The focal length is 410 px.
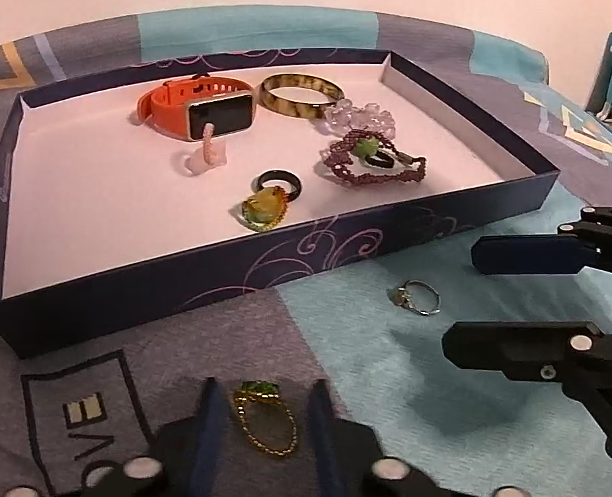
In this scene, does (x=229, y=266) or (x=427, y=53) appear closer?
(x=229, y=266)

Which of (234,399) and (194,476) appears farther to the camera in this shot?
(234,399)

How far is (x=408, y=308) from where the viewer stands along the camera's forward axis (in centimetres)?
16.3

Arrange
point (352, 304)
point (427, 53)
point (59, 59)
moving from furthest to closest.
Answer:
point (427, 53) → point (59, 59) → point (352, 304)

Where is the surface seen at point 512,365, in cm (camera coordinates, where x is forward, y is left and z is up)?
(11.2, -6.6, -3.5)

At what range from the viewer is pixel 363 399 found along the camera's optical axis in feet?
0.430

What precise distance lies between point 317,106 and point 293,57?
64 millimetres

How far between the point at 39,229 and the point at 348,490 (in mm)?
170

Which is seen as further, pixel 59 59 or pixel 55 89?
pixel 59 59

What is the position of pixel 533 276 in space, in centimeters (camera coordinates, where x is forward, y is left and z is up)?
(19.1, -12.1, -1.2)

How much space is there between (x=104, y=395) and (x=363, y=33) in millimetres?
429

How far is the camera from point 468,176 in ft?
0.809

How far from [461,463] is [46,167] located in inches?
9.70

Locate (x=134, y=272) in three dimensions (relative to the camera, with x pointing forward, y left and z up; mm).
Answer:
(117, 53, -7)

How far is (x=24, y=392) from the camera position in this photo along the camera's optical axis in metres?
0.107

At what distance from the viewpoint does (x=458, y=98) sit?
28.0 cm

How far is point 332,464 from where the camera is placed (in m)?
0.080

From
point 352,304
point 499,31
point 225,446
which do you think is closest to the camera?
point 225,446

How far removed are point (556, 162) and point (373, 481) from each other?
332mm

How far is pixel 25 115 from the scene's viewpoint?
209 millimetres

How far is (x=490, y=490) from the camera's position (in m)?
0.111

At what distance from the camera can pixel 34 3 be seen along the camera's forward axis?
9.66 inches

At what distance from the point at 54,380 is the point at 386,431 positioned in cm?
11.5
